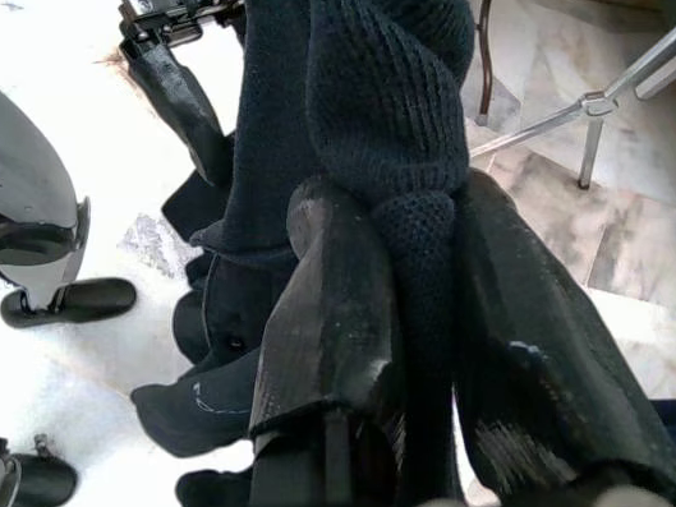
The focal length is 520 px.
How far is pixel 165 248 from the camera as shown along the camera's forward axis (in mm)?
925

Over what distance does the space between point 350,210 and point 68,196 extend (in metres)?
0.515

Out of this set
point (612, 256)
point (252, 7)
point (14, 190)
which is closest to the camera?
point (252, 7)

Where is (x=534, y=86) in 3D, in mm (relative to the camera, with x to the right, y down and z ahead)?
(525, -447, 1313)

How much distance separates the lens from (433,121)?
7.3cm

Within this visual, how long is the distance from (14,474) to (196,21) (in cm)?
44.1

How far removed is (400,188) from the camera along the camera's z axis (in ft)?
0.240

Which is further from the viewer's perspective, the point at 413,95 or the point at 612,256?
the point at 612,256

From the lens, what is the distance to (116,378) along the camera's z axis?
837mm

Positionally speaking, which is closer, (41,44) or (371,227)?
(371,227)

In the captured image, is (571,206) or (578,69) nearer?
(571,206)

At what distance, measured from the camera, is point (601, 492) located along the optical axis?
0.200 feet

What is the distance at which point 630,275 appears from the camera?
1201 millimetres

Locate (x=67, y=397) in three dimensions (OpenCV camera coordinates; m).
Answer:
(-0.416, 0.221, 0.810)

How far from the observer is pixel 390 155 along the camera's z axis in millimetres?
74

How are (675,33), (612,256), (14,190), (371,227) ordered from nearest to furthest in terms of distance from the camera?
(371,227), (14,190), (675,33), (612,256)

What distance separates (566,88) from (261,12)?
1.464m

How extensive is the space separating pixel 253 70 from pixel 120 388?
0.836m

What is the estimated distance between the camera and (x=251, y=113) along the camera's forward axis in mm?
116

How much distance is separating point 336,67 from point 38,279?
0.651 metres

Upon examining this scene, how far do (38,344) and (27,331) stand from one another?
0.027 meters

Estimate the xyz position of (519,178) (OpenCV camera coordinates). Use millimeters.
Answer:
(435, -181, 1192)

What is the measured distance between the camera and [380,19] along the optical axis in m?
0.068
